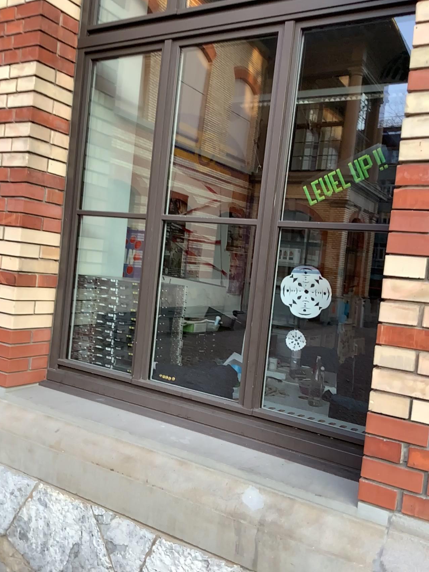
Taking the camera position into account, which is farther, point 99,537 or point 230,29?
point 230,29

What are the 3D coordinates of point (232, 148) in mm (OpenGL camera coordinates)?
(169, 1276, -4940)

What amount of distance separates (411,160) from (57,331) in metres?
1.90

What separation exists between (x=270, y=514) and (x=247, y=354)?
2.09ft

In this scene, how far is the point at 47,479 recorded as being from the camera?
2.25m

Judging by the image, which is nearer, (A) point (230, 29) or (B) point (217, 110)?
(A) point (230, 29)

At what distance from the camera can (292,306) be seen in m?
2.16

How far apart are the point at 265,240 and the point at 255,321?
326 millimetres

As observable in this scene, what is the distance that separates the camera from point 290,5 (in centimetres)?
206

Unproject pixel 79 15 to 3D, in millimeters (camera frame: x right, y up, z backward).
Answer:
(-648, 1302, -2564)

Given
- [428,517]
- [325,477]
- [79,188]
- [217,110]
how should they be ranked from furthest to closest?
[217,110]
[79,188]
[325,477]
[428,517]

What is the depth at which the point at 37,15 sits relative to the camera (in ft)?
8.39

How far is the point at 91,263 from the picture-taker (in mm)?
3068

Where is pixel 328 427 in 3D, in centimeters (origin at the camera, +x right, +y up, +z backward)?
(43, -54, -203)

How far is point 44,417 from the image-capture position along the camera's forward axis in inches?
92.5

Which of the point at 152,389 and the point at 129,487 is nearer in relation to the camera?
the point at 129,487

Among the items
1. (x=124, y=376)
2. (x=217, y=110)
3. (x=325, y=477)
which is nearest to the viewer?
(x=325, y=477)

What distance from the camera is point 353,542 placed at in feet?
5.27

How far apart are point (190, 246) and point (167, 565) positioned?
2.94 metres

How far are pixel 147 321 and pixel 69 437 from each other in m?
0.59

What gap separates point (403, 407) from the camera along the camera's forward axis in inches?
63.2

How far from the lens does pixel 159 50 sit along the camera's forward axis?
2.42 metres

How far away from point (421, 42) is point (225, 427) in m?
1.54
